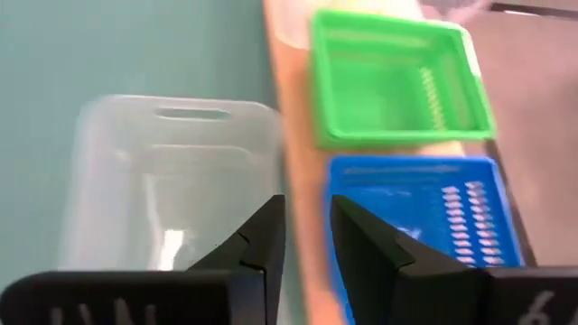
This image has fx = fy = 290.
Operator: Point column 325, row 158 or point column 180, row 26: which one is nearer the camera?
Robot: Pretty sure it's point column 325, row 158.
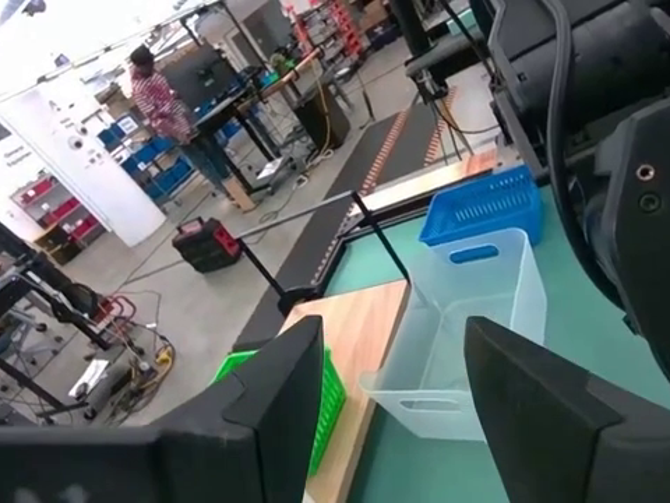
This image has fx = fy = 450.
Operator: Point column 231, row 309 or point column 77, row 122: which one is nearer the camera?
Robot: Pretty sure it's point column 231, row 309.
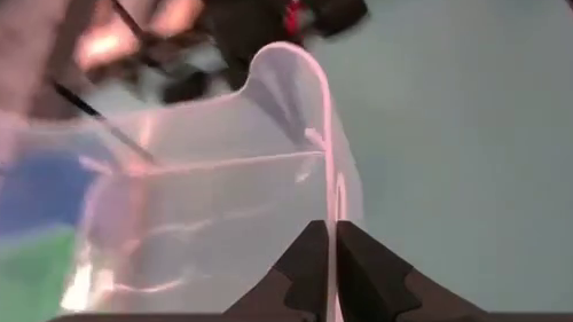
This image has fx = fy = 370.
Operator: Point column 559, row 24 or point column 300, row 298: which one is nearer the camera?
Robot: Pretty sure it's point column 300, row 298.
